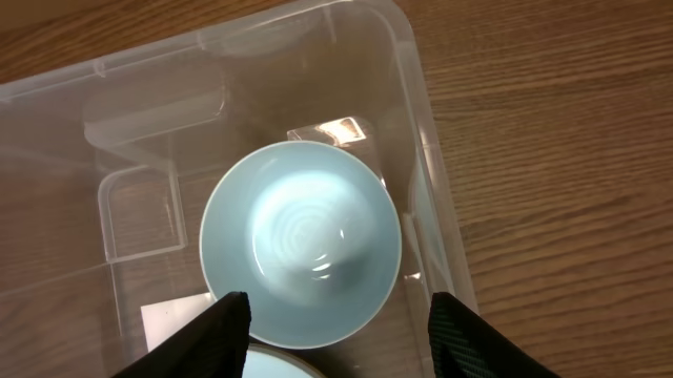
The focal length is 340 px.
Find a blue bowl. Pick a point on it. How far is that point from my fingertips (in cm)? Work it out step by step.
Where the fingertips would meet: pixel (332, 312), depth: about 9.5 cm
Blue bowl: pixel (302, 236), depth: about 23.2 cm
Ahead = object depth - fingertip depth = 23.2 - 9.5 = 13.7 cm
Right of the fingertips: about -2.1 cm
Down from the fingertips: about -0.2 cm
Distance = sqrt(ahead^2 + right^2 + down^2) = sqrt(13.7^2 + (-2.1)^2 + (-0.2)^2) = 13.9 cm
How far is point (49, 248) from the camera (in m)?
0.30
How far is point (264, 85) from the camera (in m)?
0.19
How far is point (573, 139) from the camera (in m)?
0.25
